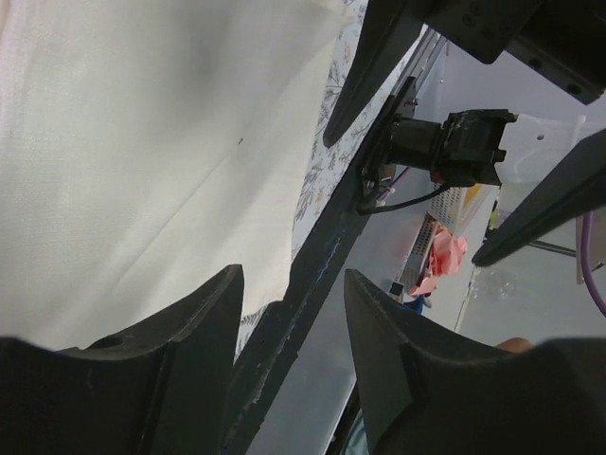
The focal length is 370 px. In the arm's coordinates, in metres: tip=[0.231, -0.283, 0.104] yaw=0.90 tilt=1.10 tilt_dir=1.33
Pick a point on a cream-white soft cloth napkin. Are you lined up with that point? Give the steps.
Cream-white soft cloth napkin: at (158, 118)
Spot straight below the gripper: (147, 227)
Offset right in the picture ≈ 0.018 m
Offset up in the picture ≈ 0.050 m
Picture right, in the arm's axes = (cos(yaw), sin(yaw)) = (cos(0.90), sin(0.90)) = (0.622, 0.783)
Picture up, in the arm's axes = (-sin(yaw), cos(yaw)) = (-0.783, 0.622)
Move = offset right × picture right + offset up × picture up = 0.018 × (0.622, 0.783) + 0.050 × (-0.783, 0.622) = (-0.028, 0.045) m
Target = tip + move = (0.231, -0.283) + (-0.028, 0.045) = (0.203, -0.238) m
Length of the move = √((-0.028)² + 0.045²) = 0.053 m
Lined up (within 0.02 m)? 0.053 ≥ 0.02, so no
